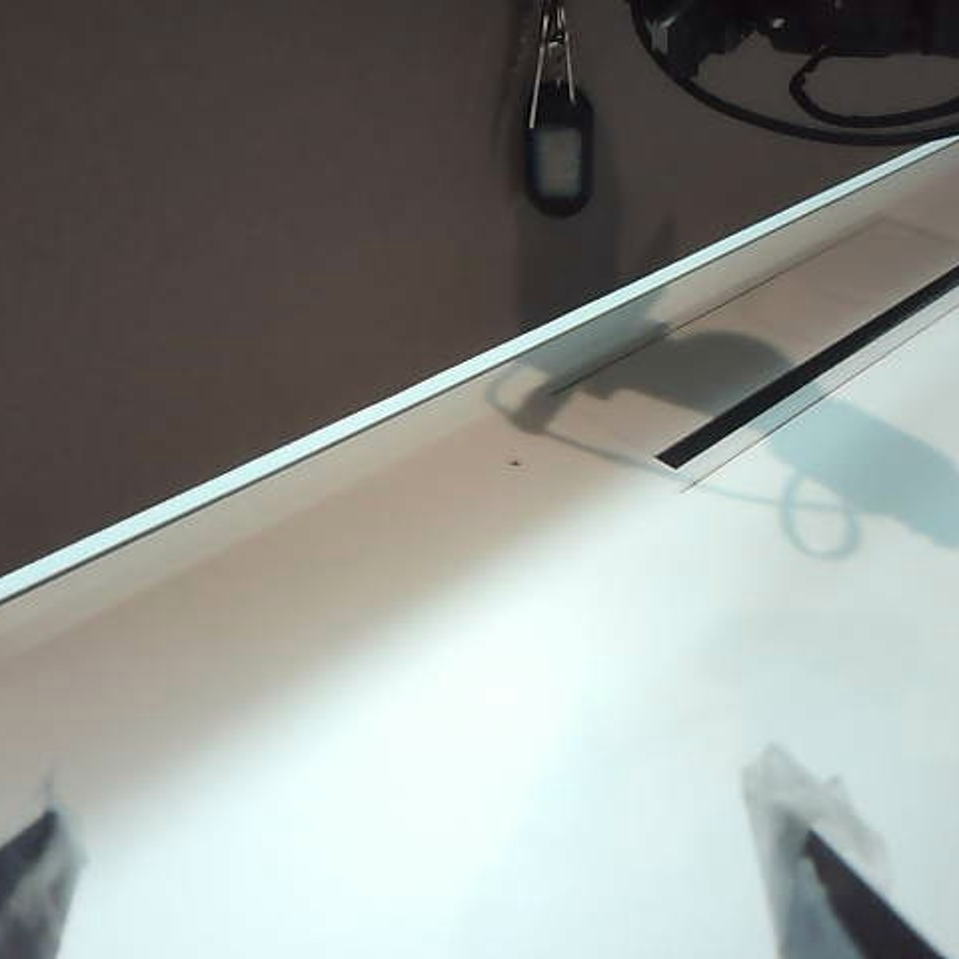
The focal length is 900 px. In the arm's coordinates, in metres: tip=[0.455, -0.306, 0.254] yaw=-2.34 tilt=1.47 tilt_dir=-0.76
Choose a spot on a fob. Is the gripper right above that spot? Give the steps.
Fob: at (560, 150)
Where the gripper would land: below the picture
Error right in the picture: about 0.033 m
Error up in the picture: about 0.436 m
Picture right, in the arm's axes = (cos(yaw), sin(yaw)) = (cos(-2.34), sin(-2.34)) = (-0.696, -0.718)
Picture up, in the arm's axes = (-sin(yaw), cos(yaw)) = (0.718, -0.696)
Move = error right * picture right + error up * picture up = 0.033 * (-0.696, -0.718) + 0.436 * (0.718, -0.696) = (0.290, -0.327) m
Target = tip + move = (0.455, -0.306) + (0.290, -0.327) = (0.745, -0.633) m
Length of the move = sqrt(0.290^2 + (-0.327)^2) = 0.437 m
Lined up (within 0.02 m)? 0.437 >= 0.02, so no
